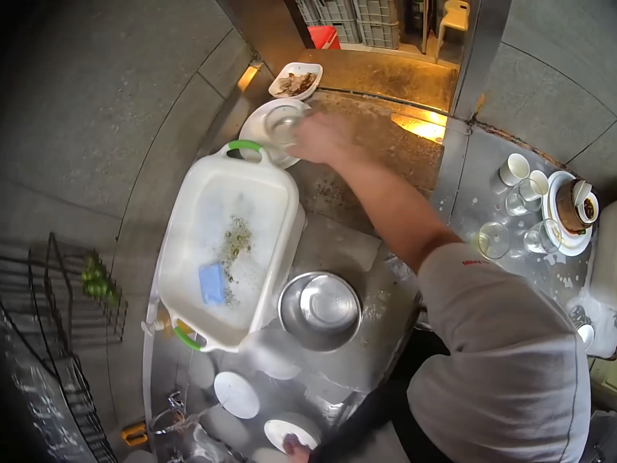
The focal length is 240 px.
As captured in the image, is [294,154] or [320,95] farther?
[320,95]

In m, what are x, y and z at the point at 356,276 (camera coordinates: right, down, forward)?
(0.110, 0.104, 0.536)

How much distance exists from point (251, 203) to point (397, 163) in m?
0.361

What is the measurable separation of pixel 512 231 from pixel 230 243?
27.62 inches

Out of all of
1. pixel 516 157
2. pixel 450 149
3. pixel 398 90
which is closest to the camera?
pixel 516 157

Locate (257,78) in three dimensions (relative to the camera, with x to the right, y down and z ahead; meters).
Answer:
(-0.168, -0.463, 0.608)

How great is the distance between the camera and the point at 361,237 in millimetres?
555

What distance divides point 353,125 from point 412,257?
0.406 m

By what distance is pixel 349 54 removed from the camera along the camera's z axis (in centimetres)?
64.2

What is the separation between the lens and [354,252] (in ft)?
1.804

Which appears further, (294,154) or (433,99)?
(433,99)

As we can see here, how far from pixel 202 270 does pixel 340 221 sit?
37.2 centimetres

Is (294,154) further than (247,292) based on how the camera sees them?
No

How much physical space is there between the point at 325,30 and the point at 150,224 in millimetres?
1218

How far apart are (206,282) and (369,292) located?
397 millimetres

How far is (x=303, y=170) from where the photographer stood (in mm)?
624

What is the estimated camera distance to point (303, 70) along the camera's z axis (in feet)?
2.072

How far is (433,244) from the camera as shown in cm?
31.1

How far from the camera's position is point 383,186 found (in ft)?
1.120

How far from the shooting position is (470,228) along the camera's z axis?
464 mm

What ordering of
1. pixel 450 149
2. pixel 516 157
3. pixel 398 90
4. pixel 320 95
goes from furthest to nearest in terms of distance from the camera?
1. pixel 320 95
2. pixel 398 90
3. pixel 450 149
4. pixel 516 157

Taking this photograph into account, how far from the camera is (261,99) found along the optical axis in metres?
0.649

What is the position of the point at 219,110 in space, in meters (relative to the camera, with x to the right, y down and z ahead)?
(-0.258, -0.333, 0.572)
